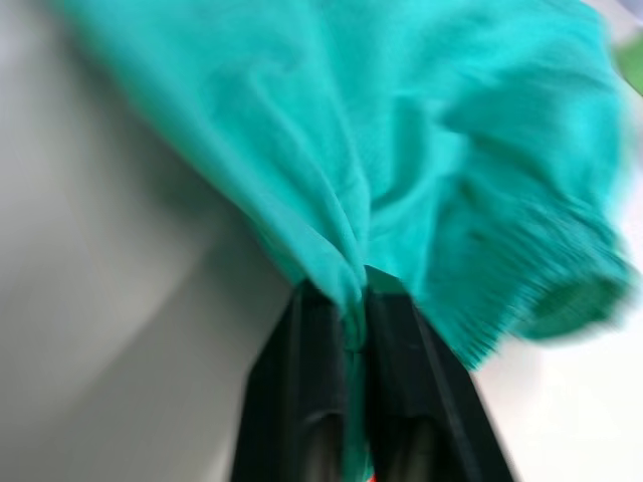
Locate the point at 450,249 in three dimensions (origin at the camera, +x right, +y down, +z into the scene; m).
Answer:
(0.041, 0.003, 0.126)

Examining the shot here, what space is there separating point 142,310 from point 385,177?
0.079 meters

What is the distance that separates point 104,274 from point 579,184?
0.150 meters

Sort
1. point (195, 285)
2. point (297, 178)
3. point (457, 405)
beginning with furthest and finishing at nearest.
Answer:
1. point (195, 285)
2. point (297, 178)
3. point (457, 405)

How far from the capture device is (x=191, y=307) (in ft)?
0.363

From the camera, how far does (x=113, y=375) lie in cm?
9.7

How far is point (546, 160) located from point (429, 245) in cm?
5.1

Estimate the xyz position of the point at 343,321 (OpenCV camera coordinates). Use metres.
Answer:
(0.004, 0.015, 0.072)

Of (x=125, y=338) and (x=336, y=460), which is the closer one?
(x=336, y=460)

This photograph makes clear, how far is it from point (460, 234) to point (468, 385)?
71 millimetres

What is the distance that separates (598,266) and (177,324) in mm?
124

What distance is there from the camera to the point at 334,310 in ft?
0.233

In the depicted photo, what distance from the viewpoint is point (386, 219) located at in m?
0.113

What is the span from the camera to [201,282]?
0.372ft

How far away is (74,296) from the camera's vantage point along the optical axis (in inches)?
3.93

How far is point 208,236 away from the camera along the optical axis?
0.115 meters

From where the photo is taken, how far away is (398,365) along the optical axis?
0.064m

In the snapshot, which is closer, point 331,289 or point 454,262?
point 331,289

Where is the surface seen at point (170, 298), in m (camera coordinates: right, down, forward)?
(-0.042, 0.017, 0.110)

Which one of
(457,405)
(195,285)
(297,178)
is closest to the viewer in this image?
(457,405)

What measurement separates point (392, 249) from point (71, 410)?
9.0 cm

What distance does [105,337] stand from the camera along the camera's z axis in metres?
0.100

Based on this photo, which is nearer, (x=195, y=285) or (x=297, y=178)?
(x=297, y=178)
